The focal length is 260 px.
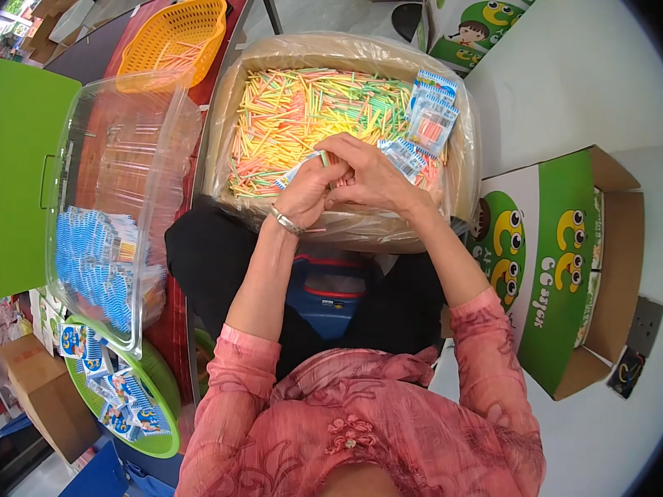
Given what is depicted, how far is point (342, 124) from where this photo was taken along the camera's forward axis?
17.01 inches

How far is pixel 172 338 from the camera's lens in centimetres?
42.7

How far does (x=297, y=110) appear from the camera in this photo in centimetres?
41.3

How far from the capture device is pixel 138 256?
0.276 m

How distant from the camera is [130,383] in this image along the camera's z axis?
0.942 feet

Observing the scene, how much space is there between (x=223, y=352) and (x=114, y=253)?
289 millimetres

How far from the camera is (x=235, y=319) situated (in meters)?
0.313

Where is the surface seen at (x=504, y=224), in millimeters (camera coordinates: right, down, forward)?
(300, -40, 370)

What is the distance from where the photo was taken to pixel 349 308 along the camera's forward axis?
58.5cm

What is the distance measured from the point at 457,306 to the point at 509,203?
206mm

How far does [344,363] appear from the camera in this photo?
14.81 inches

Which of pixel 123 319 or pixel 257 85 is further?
pixel 257 85

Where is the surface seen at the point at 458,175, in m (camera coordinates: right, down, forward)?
(0.213, -0.120, 0.377)

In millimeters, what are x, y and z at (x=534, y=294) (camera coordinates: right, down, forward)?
(292, 64, 276)

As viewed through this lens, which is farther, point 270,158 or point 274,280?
point 270,158

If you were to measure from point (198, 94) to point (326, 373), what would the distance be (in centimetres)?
53.5

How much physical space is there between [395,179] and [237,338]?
0.941ft

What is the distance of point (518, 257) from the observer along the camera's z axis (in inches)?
12.79

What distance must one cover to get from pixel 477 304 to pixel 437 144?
28.0 cm

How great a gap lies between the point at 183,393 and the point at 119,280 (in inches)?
12.62
